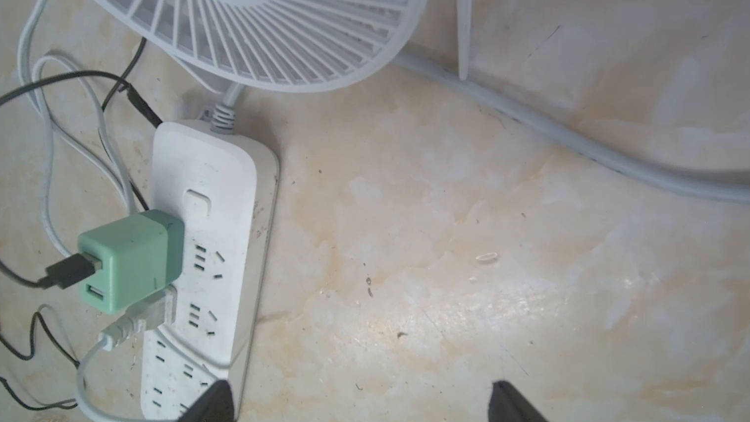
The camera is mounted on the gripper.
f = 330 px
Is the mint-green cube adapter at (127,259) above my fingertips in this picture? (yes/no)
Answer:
Yes.
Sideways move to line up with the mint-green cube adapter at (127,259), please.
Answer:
From here, 4.8 in left.
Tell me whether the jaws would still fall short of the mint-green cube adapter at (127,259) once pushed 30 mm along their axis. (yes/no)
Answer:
yes
